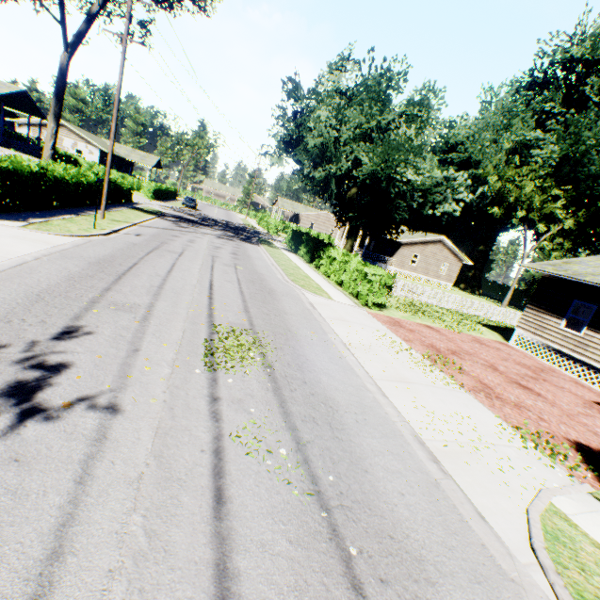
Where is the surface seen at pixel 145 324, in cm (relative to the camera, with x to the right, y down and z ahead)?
(-354, 56, 692)

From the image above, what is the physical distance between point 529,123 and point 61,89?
5316 centimetres

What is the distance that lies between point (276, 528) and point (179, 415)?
2104 mm

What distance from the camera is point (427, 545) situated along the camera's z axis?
12.1 ft

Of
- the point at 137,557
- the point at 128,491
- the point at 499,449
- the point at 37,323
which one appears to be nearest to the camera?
the point at 137,557

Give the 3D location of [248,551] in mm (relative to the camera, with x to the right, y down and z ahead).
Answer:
(-521, 2528, 3034)

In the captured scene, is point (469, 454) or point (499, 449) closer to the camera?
point (469, 454)

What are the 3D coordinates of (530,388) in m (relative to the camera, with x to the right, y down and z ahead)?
(8.40, 3.22, 10.96)

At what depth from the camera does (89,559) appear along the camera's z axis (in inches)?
103

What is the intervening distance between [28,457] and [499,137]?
58.5m

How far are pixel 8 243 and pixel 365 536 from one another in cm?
1198

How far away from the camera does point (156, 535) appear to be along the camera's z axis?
2.93 m

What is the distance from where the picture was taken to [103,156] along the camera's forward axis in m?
47.7

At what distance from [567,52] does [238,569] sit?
68300 mm

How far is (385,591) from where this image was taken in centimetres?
305

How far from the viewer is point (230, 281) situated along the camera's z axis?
1269 cm

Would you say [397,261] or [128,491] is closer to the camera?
[128,491]

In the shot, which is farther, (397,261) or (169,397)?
(397,261)

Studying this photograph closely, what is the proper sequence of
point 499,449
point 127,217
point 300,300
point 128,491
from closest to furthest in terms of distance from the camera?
point 128,491, point 499,449, point 300,300, point 127,217

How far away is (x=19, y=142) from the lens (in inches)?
1381

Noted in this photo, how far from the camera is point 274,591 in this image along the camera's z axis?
2.78 meters

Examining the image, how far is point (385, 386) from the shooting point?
7.48 metres

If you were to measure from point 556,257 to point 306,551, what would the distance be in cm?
4749
